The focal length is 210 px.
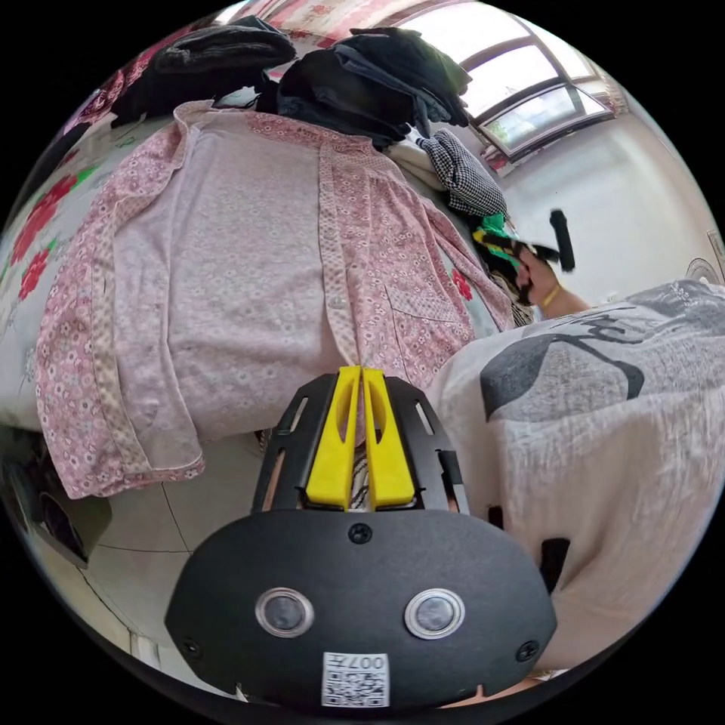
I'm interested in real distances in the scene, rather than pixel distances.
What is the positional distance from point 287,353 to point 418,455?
0.525 feet

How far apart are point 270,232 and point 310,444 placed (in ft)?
0.828

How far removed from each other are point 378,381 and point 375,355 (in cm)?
13.6

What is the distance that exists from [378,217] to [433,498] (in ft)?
1.324

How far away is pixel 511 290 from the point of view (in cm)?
57.6

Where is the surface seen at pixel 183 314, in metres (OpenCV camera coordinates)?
(-0.160, -0.046, 0.140)

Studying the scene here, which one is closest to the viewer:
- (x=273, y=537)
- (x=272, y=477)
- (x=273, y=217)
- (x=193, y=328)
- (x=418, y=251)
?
(x=273, y=537)

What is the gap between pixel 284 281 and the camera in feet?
0.678

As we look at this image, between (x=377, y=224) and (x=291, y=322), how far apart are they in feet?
0.808

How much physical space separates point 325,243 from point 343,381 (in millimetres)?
224

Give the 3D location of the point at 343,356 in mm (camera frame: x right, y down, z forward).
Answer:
(-25, -12, 221)

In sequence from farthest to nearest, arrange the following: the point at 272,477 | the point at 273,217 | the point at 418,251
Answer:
the point at 418,251, the point at 273,217, the point at 272,477

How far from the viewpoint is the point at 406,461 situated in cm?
7.2

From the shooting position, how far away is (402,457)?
0.073 meters

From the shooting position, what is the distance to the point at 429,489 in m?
0.062

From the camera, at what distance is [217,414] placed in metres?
0.158

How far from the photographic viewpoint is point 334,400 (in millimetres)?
96

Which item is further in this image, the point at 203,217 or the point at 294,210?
the point at 294,210

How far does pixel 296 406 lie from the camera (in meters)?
0.090

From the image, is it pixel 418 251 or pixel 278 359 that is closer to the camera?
pixel 278 359

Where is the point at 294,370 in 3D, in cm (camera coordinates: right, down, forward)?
(-6.9, 0.3, 19.7)

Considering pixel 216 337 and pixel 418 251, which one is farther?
pixel 418 251

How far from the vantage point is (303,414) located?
8.6cm
